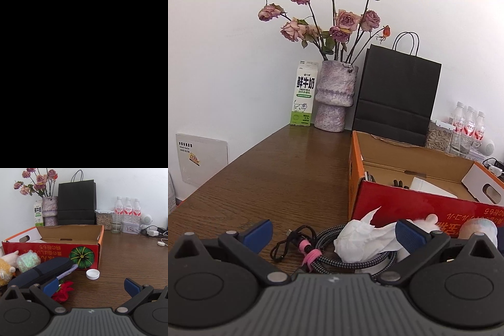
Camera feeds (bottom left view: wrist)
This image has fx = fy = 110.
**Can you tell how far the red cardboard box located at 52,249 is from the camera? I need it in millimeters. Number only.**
239

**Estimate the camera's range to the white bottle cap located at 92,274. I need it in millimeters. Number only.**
232

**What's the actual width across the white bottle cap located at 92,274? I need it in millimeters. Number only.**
30

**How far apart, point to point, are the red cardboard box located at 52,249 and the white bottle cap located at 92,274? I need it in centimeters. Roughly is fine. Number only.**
11

